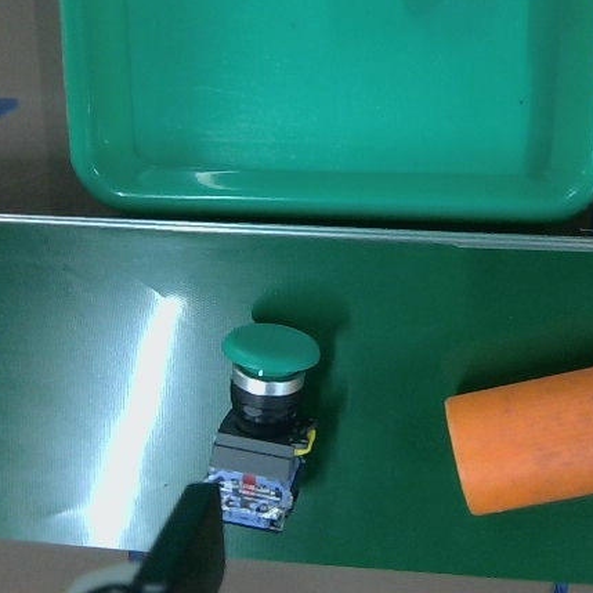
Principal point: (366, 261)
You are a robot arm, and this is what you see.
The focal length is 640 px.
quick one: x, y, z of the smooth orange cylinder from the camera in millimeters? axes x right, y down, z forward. 65, 64, 231
